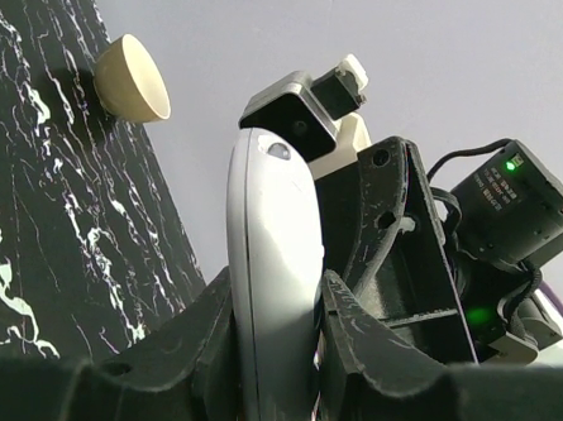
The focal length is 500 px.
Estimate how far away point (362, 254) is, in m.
0.19
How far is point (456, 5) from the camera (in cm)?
73.6
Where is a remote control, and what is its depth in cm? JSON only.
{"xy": [273, 276], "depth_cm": 9.9}
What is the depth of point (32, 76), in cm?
49.1
